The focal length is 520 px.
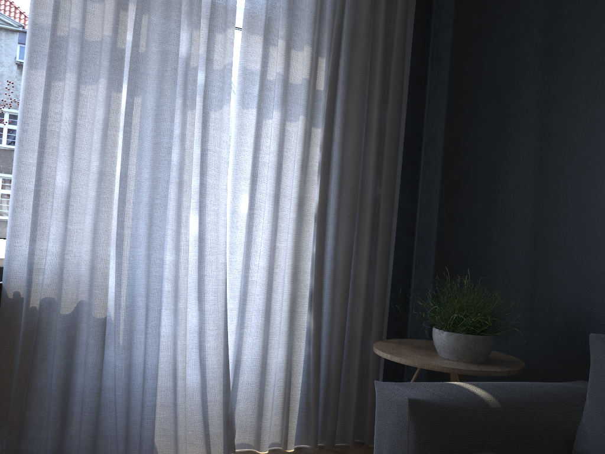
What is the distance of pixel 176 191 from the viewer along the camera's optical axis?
2.33m

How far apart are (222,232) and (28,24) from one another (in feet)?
3.83

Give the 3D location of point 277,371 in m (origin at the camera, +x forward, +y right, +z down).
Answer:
(2.56, -0.12, 0.66)

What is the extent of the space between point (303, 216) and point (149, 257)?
0.75 meters

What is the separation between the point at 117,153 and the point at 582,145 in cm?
191

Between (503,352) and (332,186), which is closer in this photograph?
(503,352)

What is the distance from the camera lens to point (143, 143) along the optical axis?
7.52 ft

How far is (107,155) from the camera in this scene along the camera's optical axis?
221 cm

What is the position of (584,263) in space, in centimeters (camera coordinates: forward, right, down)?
(201, 108, 11)

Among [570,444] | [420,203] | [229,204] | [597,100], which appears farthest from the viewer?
[420,203]

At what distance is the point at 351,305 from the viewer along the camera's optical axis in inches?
106

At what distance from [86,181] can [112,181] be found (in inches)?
4.1

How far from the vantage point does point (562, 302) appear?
209cm

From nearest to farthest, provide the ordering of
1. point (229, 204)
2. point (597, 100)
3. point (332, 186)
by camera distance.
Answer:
point (597, 100) → point (229, 204) → point (332, 186)

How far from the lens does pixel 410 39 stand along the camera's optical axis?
112 inches

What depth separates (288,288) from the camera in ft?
8.46

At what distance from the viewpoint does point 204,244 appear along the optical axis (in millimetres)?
2340

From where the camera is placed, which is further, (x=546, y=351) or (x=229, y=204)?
(x=229, y=204)

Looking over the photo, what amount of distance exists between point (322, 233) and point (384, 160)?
523 mm

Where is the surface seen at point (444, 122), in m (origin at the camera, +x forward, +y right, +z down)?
(2.90, 0.79, -0.62)

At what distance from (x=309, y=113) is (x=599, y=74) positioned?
1248mm

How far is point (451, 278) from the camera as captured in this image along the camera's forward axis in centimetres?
273

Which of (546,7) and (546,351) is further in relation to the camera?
(546,7)
